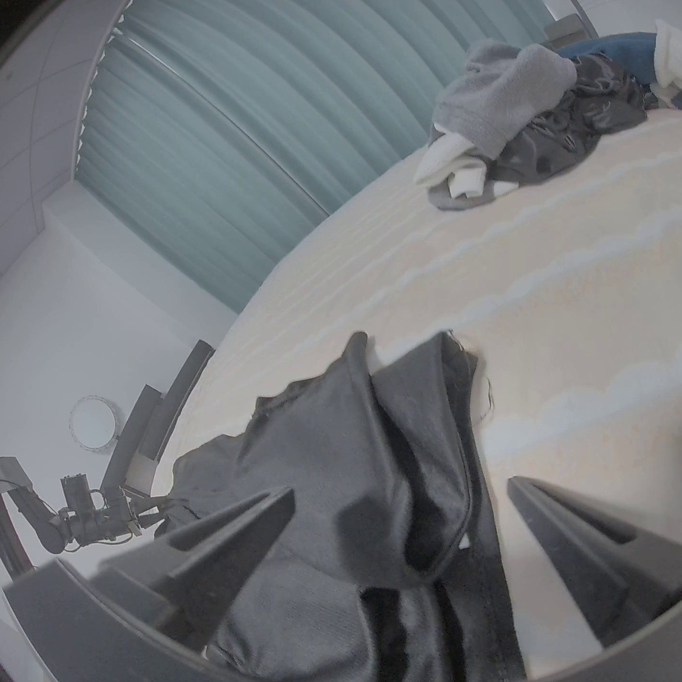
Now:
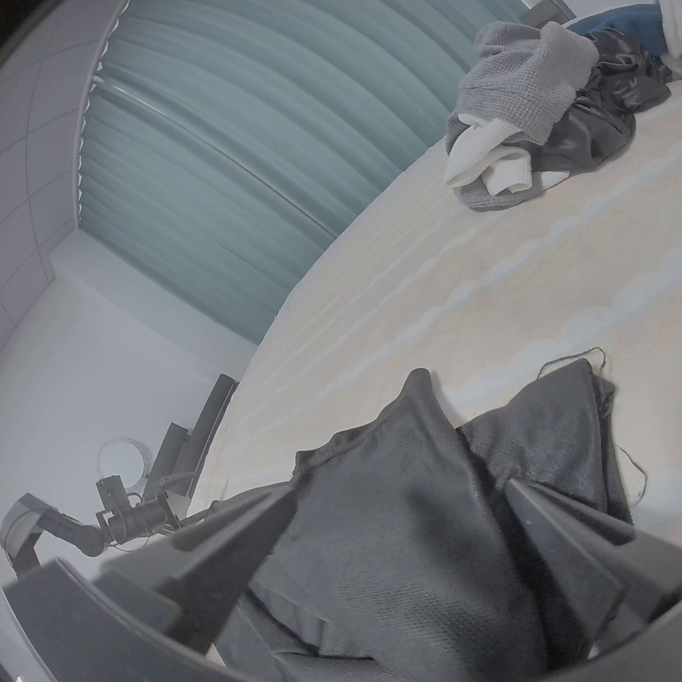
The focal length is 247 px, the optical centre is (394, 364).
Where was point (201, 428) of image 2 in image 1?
[175, 392]
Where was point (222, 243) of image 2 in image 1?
[215, 208]
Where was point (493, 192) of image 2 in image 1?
[453, 195]
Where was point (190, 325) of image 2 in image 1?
[174, 287]
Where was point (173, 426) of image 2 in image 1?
[147, 388]
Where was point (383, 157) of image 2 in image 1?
[385, 143]
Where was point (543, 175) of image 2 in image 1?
[496, 184]
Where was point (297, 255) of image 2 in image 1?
[288, 229]
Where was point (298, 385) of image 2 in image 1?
[270, 348]
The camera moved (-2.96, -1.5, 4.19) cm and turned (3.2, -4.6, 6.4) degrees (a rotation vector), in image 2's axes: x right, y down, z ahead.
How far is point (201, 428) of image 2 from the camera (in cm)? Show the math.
In image 1: (175, 392)
Lens distortion: too large to triangulate
Depth: about 187.2 cm
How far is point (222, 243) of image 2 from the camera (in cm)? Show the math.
In image 1: (215, 208)
Lens distortion: too large to triangulate
Depth: about 159.9 cm
